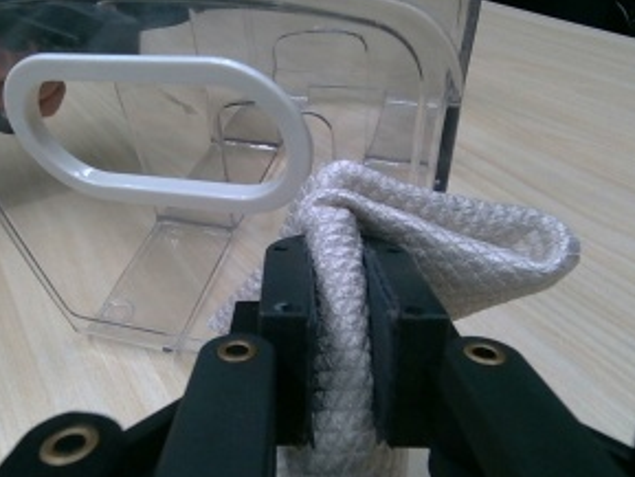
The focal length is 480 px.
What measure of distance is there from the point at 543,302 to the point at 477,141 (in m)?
0.130

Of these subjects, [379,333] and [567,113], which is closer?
[379,333]

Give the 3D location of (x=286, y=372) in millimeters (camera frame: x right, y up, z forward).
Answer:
(-5, -21, 75)

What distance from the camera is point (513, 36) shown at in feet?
1.412

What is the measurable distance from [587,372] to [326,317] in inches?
6.00

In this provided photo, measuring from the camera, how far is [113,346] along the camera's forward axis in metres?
0.207

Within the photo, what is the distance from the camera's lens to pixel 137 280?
0.769 ft

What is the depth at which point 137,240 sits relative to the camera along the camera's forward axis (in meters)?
0.256

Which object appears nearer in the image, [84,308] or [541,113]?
[84,308]

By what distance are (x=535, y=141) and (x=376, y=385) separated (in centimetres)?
27.4

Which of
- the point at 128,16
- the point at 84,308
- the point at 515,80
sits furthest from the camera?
the point at 515,80

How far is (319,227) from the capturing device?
9.8 centimetres

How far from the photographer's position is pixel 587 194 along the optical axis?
0.271 metres

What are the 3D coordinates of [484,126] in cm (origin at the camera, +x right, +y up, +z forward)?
(11.0, 7.4, 32.5)

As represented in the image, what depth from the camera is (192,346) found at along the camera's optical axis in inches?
8.09

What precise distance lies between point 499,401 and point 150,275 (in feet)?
0.678

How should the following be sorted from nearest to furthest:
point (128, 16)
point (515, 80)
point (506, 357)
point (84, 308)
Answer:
point (506, 357) < point (128, 16) < point (84, 308) < point (515, 80)

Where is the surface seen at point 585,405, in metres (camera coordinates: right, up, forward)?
(0.099, -0.062, 0.183)

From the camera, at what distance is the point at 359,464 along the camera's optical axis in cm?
7.9

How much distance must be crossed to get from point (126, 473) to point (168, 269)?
0.191 metres

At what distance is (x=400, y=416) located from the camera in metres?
0.076

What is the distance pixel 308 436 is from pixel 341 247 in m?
0.036

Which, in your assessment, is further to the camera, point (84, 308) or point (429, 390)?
point (84, 308)
